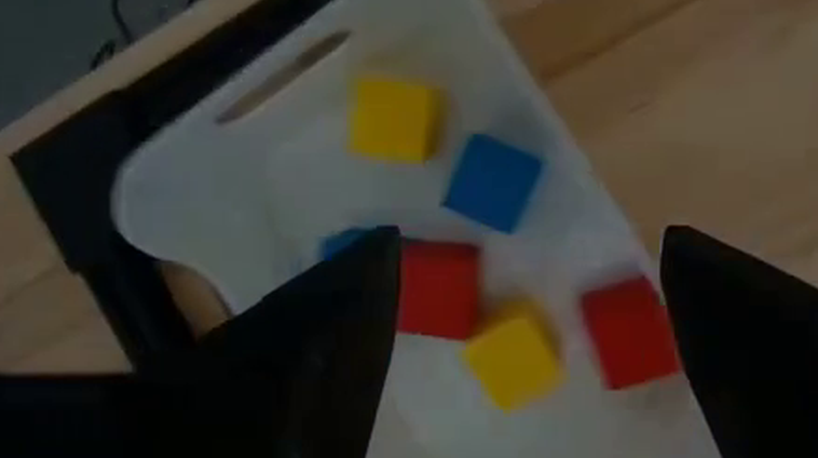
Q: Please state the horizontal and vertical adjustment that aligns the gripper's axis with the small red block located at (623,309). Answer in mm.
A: You'd move 43 mm to the right and 80 mm down.
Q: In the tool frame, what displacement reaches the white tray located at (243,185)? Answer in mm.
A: In the end effector's own frame, reaching the white tray located at (243,185) takes a move of 118 mm to the left, 49 mm down and 151 mm forward.
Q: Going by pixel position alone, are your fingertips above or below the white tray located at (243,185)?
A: The fingertips appear below the white tray located at (243,185) in the 2D image.
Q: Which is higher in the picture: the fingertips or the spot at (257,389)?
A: The fingertips are higher in the picture.
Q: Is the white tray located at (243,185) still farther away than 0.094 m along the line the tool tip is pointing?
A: yep
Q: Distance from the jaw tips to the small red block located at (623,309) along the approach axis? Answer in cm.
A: Approx. 10.2 cm.
